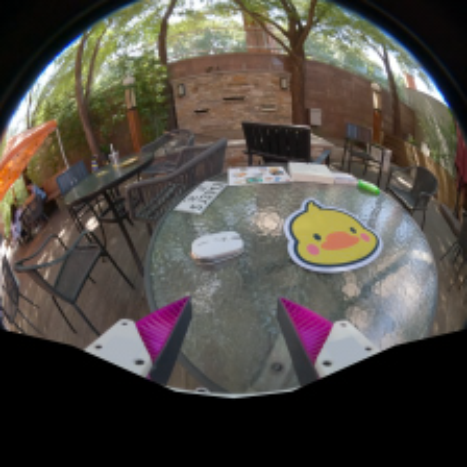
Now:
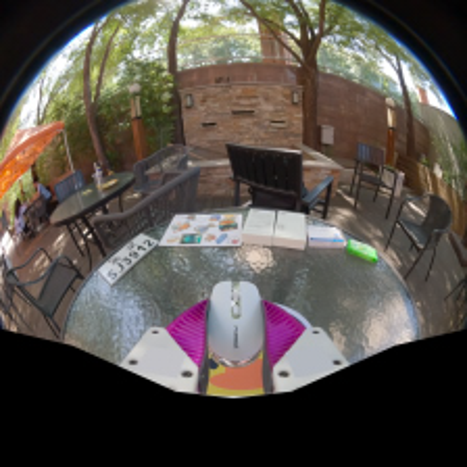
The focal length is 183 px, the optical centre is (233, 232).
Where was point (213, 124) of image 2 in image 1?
[206, 110]
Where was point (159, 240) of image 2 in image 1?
[227, 183]
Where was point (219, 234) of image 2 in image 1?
[274, 177]
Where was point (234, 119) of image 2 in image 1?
[226, 105]
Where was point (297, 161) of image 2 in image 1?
[307, 134]
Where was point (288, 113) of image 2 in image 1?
[278, 98]
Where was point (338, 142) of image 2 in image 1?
[326, 123]
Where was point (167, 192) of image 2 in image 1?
[211, 155]
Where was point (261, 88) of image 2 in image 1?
[251, 75]
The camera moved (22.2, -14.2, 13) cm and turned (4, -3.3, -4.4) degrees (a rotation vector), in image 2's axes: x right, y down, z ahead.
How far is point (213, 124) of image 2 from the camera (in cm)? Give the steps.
Same point in image 1: (206, 110)
Lens distortion: too large to triangulate
Depth by eye ≈ 339.5 cm
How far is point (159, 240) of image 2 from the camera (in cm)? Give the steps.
Same point in image 1: (227, 183)
Lens distortion: too large to triangulate
Depth by eye ≈ 46.6 cm
